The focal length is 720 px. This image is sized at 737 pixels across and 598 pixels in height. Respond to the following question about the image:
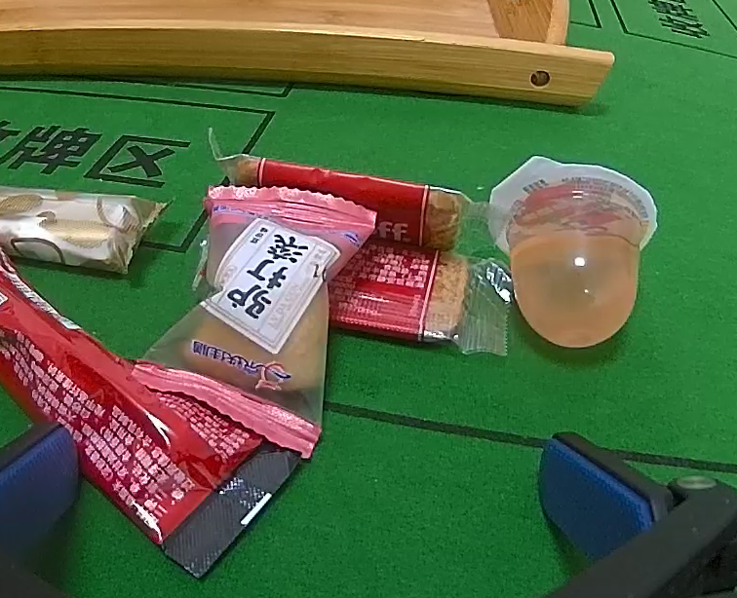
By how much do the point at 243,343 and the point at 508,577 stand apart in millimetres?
77

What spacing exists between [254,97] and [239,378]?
17.0cm

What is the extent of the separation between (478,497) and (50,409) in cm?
9.8

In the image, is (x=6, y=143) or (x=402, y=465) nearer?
(x=402, y=465)

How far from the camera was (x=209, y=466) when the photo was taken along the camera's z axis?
5.85 inches

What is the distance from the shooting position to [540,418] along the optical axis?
0.573ft

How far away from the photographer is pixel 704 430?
17.5 cm

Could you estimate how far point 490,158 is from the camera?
27.1cm

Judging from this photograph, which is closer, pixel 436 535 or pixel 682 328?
pixel 436 535

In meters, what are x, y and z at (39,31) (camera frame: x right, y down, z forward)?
(-0.146, -0.120, 0.287)

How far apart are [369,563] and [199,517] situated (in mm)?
36

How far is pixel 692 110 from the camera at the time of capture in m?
0.325

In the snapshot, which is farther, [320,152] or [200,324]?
[320,152]

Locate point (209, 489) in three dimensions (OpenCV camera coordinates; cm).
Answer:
(-3.3, 4.0, 14.7)

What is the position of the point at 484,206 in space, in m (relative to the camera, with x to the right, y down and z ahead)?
(0.039, -0.030, 0.237)

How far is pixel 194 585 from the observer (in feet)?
0.443

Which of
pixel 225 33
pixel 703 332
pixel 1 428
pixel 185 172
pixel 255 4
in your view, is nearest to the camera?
pixel 1 428

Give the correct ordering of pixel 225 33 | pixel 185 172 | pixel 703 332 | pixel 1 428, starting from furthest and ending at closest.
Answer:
1. pixel 225 33
2. pixel 185 172
3. pixel 703 332
4. pixel 1 428

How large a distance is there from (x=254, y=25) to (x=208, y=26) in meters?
0.020

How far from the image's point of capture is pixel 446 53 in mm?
289

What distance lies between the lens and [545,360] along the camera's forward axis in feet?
0.621

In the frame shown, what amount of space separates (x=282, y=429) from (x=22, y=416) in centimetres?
6.4

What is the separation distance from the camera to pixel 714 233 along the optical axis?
24.5cm
